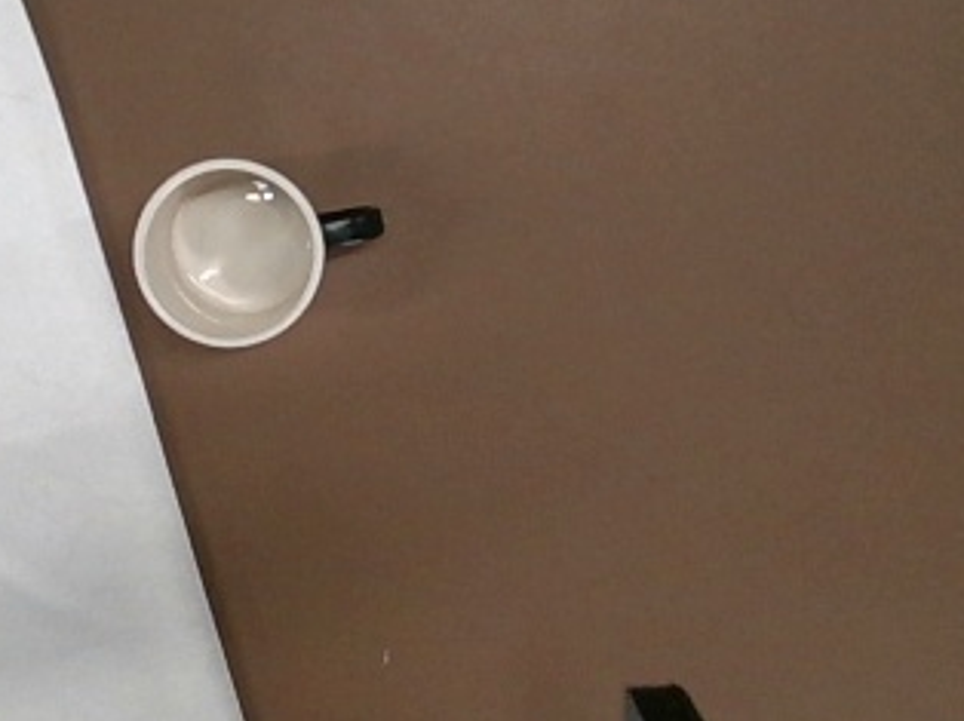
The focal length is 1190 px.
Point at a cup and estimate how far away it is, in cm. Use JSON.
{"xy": [231, 243], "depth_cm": 68.0}
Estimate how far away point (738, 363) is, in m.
0.684
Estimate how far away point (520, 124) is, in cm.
67.2
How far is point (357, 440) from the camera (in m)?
0.694
